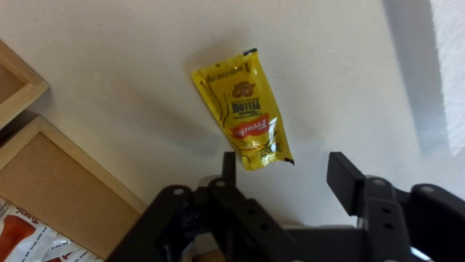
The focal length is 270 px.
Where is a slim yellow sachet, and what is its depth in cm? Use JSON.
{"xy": [231, 83], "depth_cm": 13.8}
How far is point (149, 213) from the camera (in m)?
0.101
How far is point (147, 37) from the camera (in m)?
0.130
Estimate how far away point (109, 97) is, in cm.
15.1
